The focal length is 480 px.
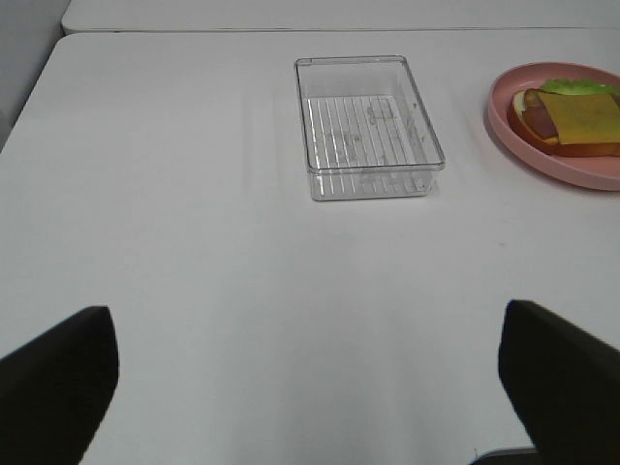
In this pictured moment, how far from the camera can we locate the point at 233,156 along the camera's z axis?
20.64 inches

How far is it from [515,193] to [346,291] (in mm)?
219

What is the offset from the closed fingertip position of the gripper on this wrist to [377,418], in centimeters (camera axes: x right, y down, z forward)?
(5.0, 11.7, 22.4)

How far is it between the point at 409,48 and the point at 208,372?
1.695 feet

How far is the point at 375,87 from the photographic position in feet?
1.958

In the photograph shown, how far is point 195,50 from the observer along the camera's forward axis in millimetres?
660

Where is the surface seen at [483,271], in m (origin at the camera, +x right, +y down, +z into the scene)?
(0.159, 0.054, 0.433)

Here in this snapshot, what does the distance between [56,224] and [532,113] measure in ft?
1.673

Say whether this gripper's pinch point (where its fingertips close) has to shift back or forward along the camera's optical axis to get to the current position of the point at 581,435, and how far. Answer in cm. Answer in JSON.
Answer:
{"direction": "back", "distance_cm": 3.0}

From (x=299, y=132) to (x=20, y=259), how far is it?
30.7cm

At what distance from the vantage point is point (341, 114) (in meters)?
0.577

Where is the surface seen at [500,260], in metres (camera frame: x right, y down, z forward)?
(0.177, 0.045, 0.441)

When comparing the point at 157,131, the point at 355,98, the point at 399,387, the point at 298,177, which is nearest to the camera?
the point at 399,387

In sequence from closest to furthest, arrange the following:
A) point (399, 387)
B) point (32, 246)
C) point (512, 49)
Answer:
point (399, 387) → point (32, 246) → point (512, 49)

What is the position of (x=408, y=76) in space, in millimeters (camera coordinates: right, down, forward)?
(115, -155, 549)

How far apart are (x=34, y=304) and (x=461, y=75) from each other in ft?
1.821

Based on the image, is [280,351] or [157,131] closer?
[280,351]

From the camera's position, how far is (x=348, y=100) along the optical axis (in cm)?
59.6

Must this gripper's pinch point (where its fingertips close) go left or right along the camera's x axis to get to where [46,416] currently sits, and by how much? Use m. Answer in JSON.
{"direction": "left", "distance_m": 0.049}

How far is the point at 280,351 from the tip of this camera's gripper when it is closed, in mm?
270

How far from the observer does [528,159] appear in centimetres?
51.6

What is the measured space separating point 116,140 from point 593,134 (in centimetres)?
52.0

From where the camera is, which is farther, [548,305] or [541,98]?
[541,98]

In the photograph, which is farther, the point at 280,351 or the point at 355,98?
the point at 355,98

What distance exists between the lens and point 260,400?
0.352 meters

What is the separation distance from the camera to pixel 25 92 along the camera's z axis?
59.5cm

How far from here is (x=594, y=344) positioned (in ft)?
0.311
